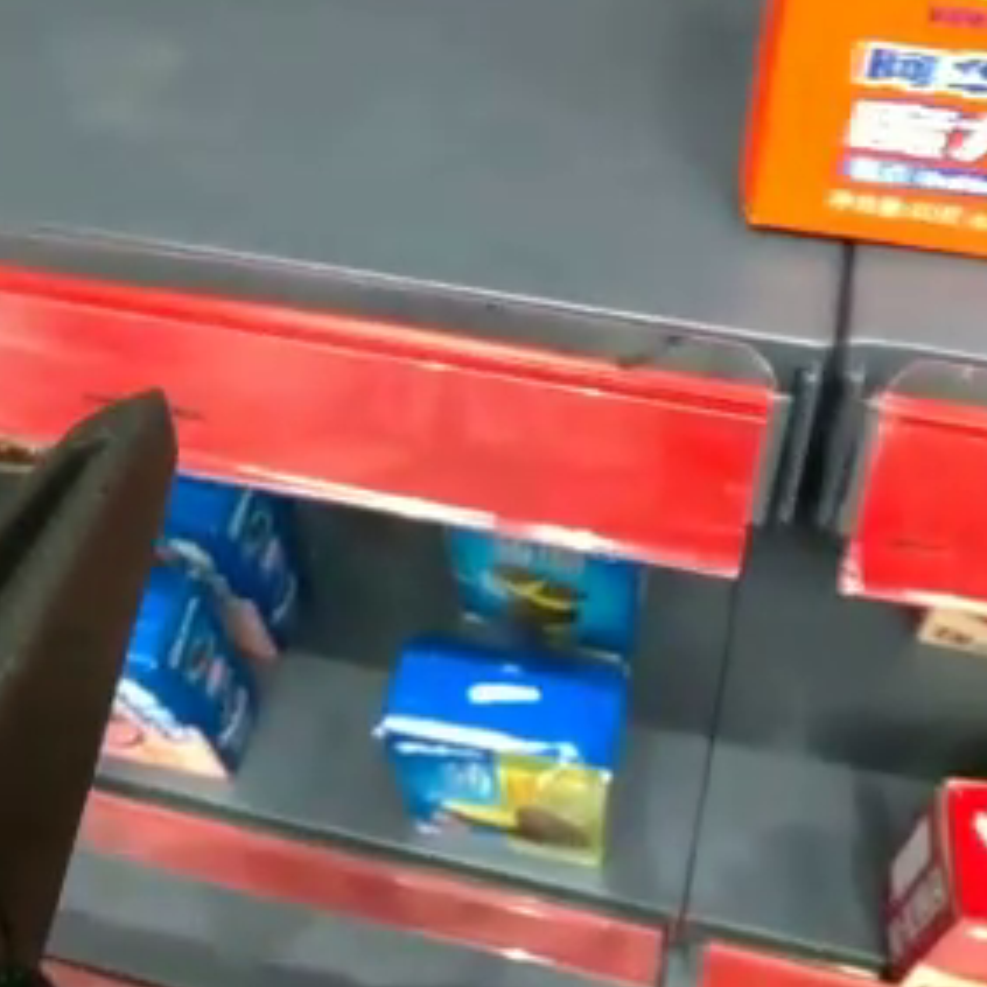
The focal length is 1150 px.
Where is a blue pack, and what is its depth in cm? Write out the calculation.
Location: (498, 719)
Opposite edges: (380, 727), (615, 764)
Apparent size = √((615 - 380)² + (764 - 727)²) = 238 px
Real size ≈ 9.9 cm
Distance from the camera = focal length × real size / apparent size = 1150 × 9.9 / 238 = 47.8 cm
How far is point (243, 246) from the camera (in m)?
0.227
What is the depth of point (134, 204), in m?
0.235
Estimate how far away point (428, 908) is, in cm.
56.4
